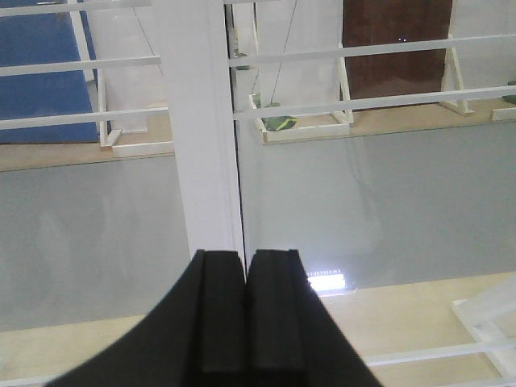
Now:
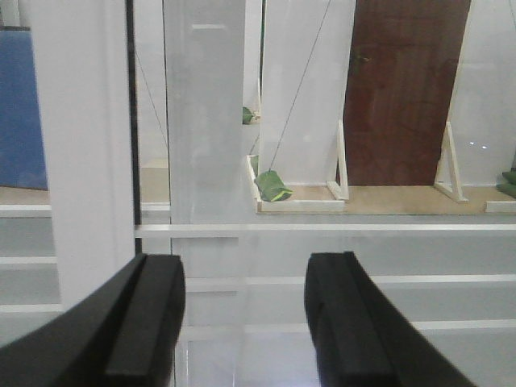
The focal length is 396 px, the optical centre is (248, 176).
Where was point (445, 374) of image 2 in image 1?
on the gripper
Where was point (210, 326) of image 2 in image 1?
[216, 106]
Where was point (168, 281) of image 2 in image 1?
on the gripper
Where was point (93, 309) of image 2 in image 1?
on the gripper
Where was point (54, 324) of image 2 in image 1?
on the gripper
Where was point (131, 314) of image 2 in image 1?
on the gripper
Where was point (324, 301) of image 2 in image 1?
on the gripper
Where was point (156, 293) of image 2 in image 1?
on the gripper
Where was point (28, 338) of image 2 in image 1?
on the gripper
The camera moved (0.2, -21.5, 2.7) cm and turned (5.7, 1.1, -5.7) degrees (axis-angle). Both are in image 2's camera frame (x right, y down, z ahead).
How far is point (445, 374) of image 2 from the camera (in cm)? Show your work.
Same point in image 1: it moves with the camera, so can't triangulate
Depth by eye: about 7.2 cm
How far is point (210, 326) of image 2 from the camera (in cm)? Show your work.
Same point in image 1: (216, 106)
Lens distortion: small
With the camera's turn undone = (216, 106) rotated by (-5.7, -1.1, 5.7) degrees = (214, 143)
Disparity in y = 143 - 326 = -183 px
Pixels from centre = 143 - 176 = -33 px
Depth = (focal length * move down - pixels from centre * move ahead) / disparity = (396 * (-21.5) - (-33) * 2.7) / (-183) = (-8514 - (-89.1)) / (-183) = -8424.9 / (-183) = 46.0 cm
